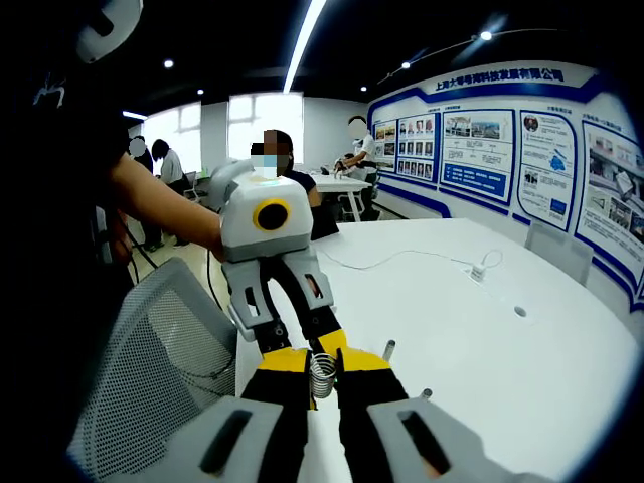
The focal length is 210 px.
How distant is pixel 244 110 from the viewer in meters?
3.67

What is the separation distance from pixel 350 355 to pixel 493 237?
3.503 feet

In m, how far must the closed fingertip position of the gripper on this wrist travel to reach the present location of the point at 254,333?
0.06

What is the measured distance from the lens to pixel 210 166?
3985mm

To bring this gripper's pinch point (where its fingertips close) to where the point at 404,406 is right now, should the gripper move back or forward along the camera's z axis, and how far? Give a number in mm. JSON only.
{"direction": "back", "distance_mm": 75}

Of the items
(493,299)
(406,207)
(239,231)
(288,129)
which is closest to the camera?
(239,231)

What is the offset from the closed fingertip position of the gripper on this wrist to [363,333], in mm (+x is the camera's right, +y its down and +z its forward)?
(60, 80, 212)

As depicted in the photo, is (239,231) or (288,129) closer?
(239,231)

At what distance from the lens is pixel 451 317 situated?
0.36 metres

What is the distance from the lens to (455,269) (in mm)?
532

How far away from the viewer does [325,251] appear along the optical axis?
0.64 metres

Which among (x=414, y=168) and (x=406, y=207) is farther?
(x=406, y=207)

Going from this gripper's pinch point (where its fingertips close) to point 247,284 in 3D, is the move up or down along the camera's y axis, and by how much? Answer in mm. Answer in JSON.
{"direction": "up", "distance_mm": 35}

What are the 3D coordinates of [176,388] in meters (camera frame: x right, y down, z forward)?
(-0.189, 0.176, 0.176)

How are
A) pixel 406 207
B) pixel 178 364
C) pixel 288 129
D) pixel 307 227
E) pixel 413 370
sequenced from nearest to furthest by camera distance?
pixel 307 227 → pixel 178 364 → pixel 413 370 → pixel 406 207 → pixel 288 129

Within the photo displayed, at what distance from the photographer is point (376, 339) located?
1.061 feet

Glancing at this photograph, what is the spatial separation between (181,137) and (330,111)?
3456 mm

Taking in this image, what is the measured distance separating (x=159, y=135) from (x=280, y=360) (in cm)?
563.8

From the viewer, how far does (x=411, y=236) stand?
29.95 inches

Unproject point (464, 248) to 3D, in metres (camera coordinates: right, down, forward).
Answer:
(0.516, -0.007, 0.672)

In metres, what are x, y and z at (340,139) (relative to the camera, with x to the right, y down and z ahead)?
(0.337, -2.515, 4.365)

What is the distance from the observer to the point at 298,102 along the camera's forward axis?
12.704 feet

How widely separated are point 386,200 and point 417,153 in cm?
137.2

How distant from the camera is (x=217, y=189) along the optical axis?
0.15 meters

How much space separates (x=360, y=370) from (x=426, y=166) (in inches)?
134.50

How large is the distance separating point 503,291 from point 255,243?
0.60m

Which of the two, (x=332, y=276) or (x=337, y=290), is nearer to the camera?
(x=337, y=290)
